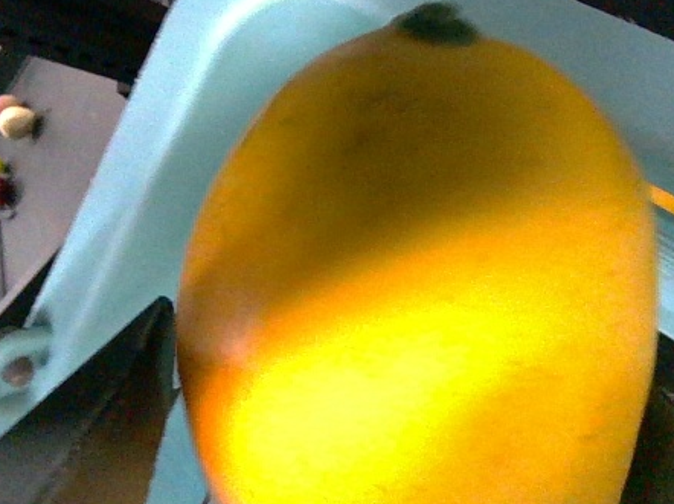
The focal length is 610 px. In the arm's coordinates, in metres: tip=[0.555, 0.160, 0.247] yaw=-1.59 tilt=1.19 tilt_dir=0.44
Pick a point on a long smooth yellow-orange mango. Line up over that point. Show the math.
Long smooth yellow-orange mango: pixel (417, 309)
Going straight down, the gripper lands at: (368, 323)
Gap right in the image ≈ 0.029 m
Gap up in the image ≈ -0.007 m, after correcting for the viewing angle (in raw pixels, the point is above the landing spot)
Image right, in the arm's axes = (cos(yaw), sin(yaw)) = (cos(-1.59), sin(-1.59)) = (-0.019, -1.000)
Image up, in the arm's axes = (-sin(yaw), cos(yaw)) = (1.000, -0.019)
Move = gap right × image right + gap up × image up = 0.029 × (-0.019, -1.000) + (-0.007) × (1.000, -0.019) = (-0.008, -0.029) m
Target = tip + move = (0.555, 0.160) + (-0.008, -0.029) = (0.547, 0.131) m
Length of the move = √((-0.008)² + (-0.029)²) = 0.030 m
Already lined up (within 0.02 m)? 0.030 ≥ 0.02, so no
